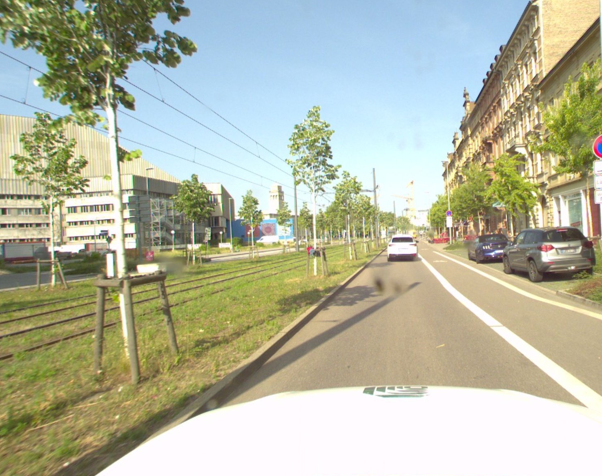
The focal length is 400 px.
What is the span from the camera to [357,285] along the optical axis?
1175 cm

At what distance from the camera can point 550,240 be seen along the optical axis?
33.1 ft

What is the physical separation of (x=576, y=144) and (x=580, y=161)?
0.98 metres

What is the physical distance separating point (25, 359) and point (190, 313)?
2.89m

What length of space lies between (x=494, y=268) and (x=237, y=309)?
10.7 m

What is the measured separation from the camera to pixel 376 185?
4831 cm

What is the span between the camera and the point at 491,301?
26.3 ft

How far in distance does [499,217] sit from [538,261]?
36522mm

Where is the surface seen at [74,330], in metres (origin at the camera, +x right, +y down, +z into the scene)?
(-4.17, 1.76, 8.84)

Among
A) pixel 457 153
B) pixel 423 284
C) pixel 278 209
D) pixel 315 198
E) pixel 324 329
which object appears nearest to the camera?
pixel 324 329

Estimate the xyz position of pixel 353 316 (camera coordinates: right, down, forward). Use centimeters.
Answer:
(104, 147, 748)

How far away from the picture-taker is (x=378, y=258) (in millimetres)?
23765

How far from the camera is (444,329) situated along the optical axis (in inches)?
238

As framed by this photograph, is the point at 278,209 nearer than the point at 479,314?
No

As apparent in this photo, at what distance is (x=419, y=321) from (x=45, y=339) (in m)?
6.56

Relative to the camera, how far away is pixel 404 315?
7.32 meters

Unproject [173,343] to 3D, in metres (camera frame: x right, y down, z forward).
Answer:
(-1.69, 1.47, 6.13)

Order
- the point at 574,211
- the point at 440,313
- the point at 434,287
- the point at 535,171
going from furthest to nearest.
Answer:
the point at 535,171 > the point at 574,211 > the point at 434,287 > the point at 440,313

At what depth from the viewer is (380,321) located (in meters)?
6.85

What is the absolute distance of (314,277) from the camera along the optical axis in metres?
13.9

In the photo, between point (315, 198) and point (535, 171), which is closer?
point (315, 198)

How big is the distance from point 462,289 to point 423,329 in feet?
15.4

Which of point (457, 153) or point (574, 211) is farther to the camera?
point (457, 153)
